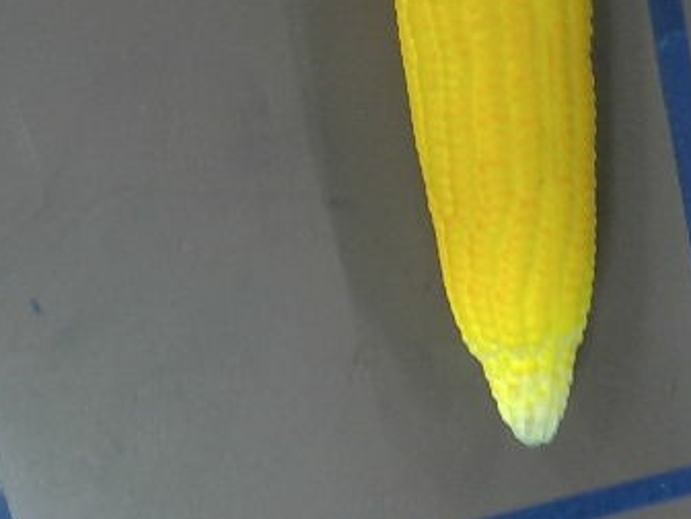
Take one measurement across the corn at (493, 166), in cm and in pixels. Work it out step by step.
Physical span ≈ 4.5 cm
Edge pixels: (422, 171), (592, 160)
Span in the image = sqrt((592 - 422)^2 + (171 - 160)^2) = 170 px
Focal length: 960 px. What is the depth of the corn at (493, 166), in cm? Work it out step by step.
Depth = focal length * physical span / span in the image = 960 * 4.5 / 170 = 25.4 cm
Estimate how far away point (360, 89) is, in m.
0.283
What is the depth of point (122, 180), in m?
0.286
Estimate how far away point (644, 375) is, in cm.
30.4
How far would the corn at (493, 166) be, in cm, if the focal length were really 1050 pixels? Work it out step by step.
Depth = focal length * physical span / span in the image = 1050 * 4.5 / 170 = 27.8 cm
